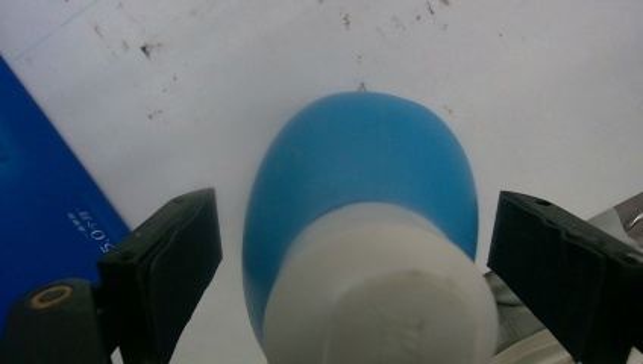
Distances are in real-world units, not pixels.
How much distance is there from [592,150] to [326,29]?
19.8cm

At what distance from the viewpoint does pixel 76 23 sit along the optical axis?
0.688 ft

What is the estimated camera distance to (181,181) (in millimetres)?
230

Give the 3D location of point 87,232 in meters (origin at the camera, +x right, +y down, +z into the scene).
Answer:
(-0.145, 0.031, 0.202)

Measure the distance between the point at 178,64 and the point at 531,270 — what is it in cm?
22.1

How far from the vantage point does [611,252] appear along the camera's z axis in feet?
0.209

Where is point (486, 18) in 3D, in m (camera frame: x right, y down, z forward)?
(0.104, -0.103, 0.207)

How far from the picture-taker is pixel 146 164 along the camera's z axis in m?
0.228

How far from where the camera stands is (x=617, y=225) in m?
0.360

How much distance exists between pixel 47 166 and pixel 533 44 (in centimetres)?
31.4

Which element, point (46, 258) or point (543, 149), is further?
point (543, 149)

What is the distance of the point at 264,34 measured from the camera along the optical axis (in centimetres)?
21.0

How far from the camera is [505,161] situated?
22.6 centimetres

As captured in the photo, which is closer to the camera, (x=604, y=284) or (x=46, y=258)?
(x=604, y=284)

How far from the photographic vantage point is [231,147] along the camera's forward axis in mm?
225

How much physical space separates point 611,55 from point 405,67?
0.133m

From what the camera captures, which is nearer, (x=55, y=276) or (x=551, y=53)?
(x=55, y=276)

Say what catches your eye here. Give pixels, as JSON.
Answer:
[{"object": "bottle", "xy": [364, 175]}, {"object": "white cap", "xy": [379, 304]}]
